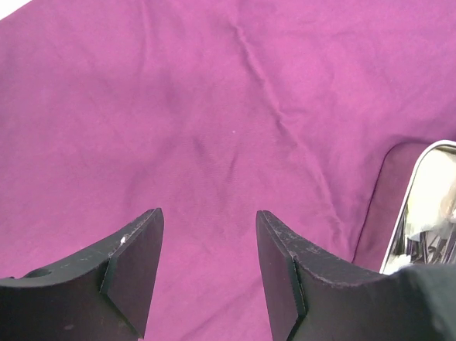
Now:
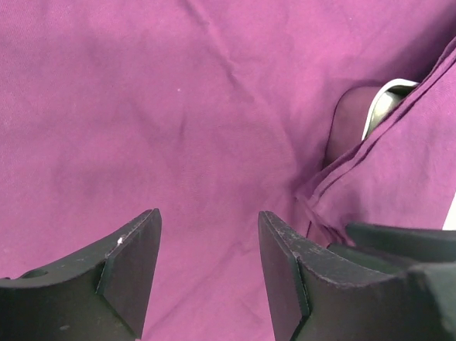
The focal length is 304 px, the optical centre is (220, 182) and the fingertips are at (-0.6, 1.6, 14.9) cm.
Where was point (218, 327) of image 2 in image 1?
out of view
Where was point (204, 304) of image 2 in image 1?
[234, 322]
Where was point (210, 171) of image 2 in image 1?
[253, 202]
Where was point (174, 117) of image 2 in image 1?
[227, 154]
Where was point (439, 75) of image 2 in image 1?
out of view
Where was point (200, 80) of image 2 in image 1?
[252, 125]
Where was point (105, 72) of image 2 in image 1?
[178, 114]
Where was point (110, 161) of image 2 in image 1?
[170, 185]
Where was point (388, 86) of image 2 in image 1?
[435, 144]
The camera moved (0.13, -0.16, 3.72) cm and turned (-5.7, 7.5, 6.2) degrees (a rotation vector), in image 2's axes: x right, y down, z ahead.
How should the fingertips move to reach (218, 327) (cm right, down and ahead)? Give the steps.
In image 1: out of view, so can't triangulate
Estimated depth ~ 30.1 cm
Right of the camera = (x - centre x) * depth / focal length = (218 - 220) * 30.1 / 304 = -0.2 cm
Down from the camera = (y - centre y) * depth / focal length = (327 - 182) * 30.1 / 304 = 14.4 cm
From the fingertips = (right, down, depth) - fingertips = (-0.2, 14.4, 30.1) - (-0.6, 1.6, 14.9) = (0.4, 12.8, 15.2) cm
Would closing now pinch that exact spot? no
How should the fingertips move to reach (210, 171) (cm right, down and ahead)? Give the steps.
In image 1: (253, 202)
Lens distortion: small
Without the rotation = (253, 202) rotated by (5.7, -7.5, -6.2) degrees = (213, 170)
Disparity in x = 213 - 210 = 3 px, too small to triangulate
Estimated depth ~ 24.5 cm
Right of the camera = (x - centre x) * depth / focal length = (210 - 220) * 24.5 / 304 = -0.8 cm
Down from the camera = (y - centre y) * depth / focal length = (171 - 182) * 24.5 / 304 = -0.9 cm
From the fingertips = (right, down, depth) - fingertips = (-0.8, -0.9, 24.5) - (-0.6, 1.6, 14.9) = (-0.2, -2.5, 9.6) cm
Would closing now pinch that exact spot? no
